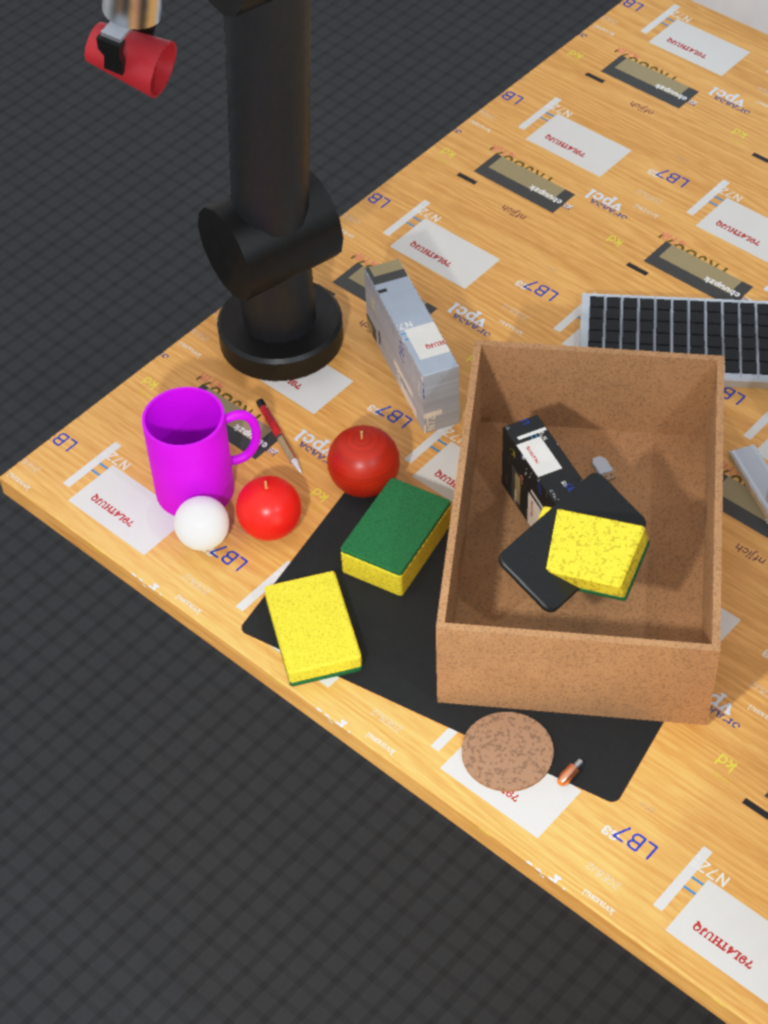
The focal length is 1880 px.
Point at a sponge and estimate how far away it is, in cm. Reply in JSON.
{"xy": [396, 536], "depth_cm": 191.2}
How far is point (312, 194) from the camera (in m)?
2.001
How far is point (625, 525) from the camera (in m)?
1.790
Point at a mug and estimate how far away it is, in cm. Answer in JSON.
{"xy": [196, 460], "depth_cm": 192.1}
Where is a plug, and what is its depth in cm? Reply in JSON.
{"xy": [569, 773], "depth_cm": 175.5}
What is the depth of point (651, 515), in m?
1.966
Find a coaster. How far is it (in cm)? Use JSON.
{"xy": [507, 751], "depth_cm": 178.2}
